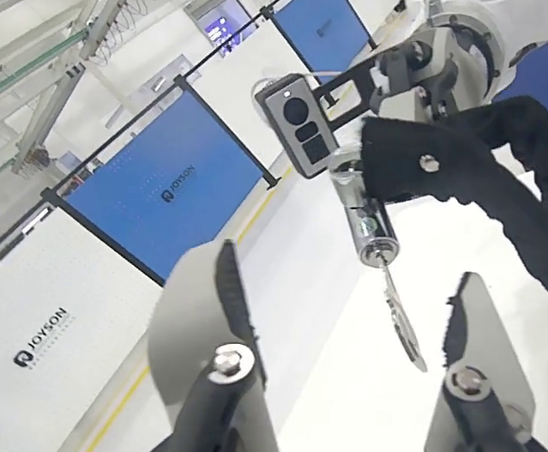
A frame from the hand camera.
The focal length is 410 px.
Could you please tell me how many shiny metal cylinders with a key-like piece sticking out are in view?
Just one.
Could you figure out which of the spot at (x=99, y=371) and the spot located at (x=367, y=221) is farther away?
spot at (x=99, y=371)
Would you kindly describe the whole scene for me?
A robot gripper with pale, dark-edged fingers reaches in from the bottom of a tilted view, while another robotic arm with a camera-like module and a dark gripper holds a shiny metal cylinder with a thin, key-like piece sticking out. Behind them are blue and white partition panels marked with the name JOYSON, a pale floor with a yellow line, and a bright industrial-looking interior.
